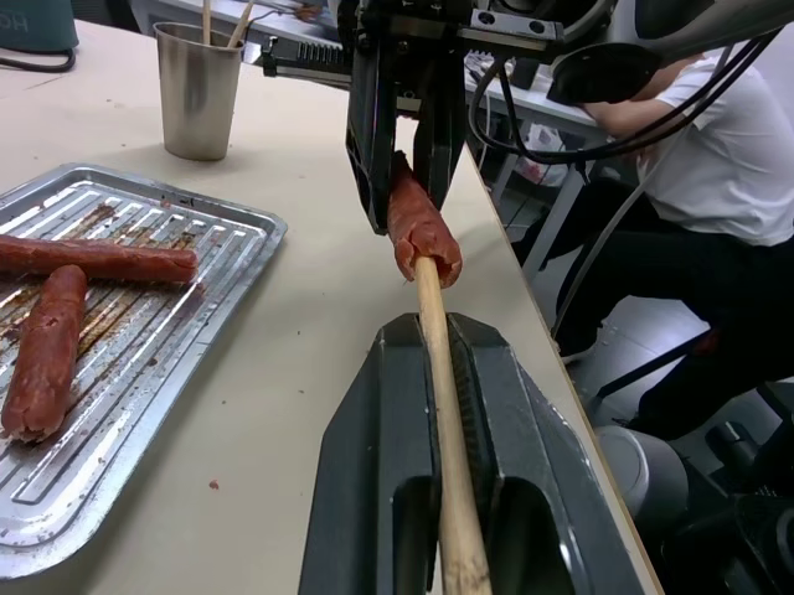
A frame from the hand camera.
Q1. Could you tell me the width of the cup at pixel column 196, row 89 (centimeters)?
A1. 5.4

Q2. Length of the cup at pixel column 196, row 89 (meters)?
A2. 0.103

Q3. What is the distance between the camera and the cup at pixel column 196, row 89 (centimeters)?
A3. 36.1

